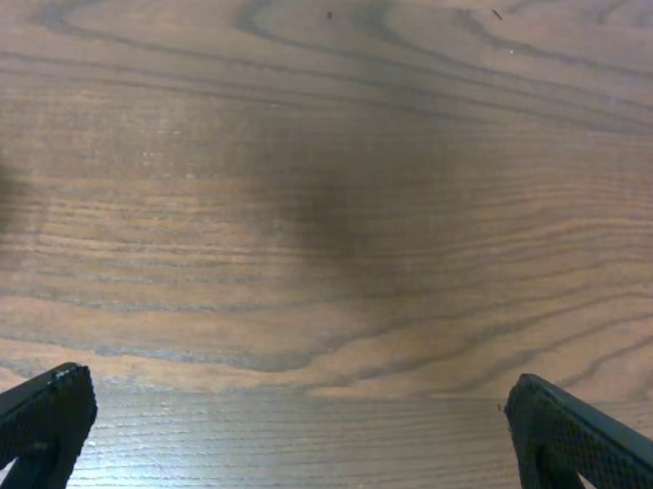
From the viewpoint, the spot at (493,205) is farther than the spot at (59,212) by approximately 0.052 m.
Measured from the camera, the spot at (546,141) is 0.332 m away.
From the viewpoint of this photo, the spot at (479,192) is 0.313 m away.
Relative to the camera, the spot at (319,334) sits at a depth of 0.271 m.
